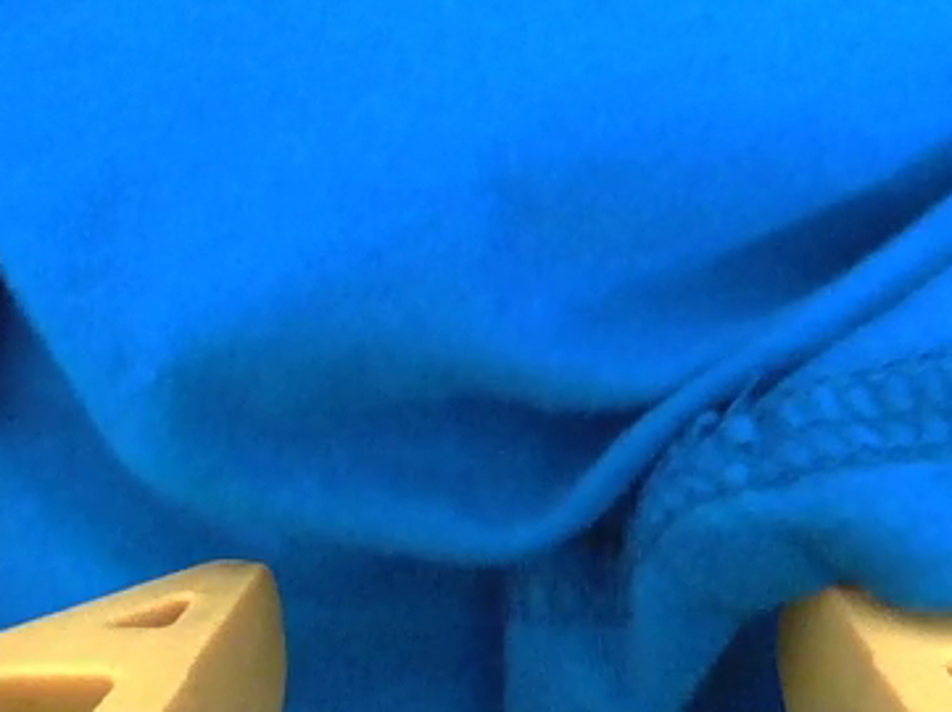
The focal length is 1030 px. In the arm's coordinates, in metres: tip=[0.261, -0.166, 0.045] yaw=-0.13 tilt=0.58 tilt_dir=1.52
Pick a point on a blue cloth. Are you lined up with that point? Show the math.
Blue cloth: pixel (937, 246)
Spot straight below the gripper: (523, 600)
Gap right in the image ≈ 0.033 m
Gap up in the image ≈ 0.031 m
Image right, in the arm's axes = (cos(yaw), sin(yaw)) = (cos(-0.13), sin(-0.13)) = (0.992, -0.130)
Image up, in the arm's axes = (-sin(yaw), cos(yaw)) = (0.130, 0.992)
Move = gap right × image right + gap up × image up = 0.033 × (0.992, -0.130) + 0.031 × (0.130, 0.992) = (0.037, 0.026) m
Goal = tip + move = (0.261, -0.166) + (0.037, 0.026) = (0.298, -0.140) m
Distance to move = √(0.037² + 0.026²) = 0.045 m
Lined up (within 0.02 m)? 0.045 ≥ 0.02, so no
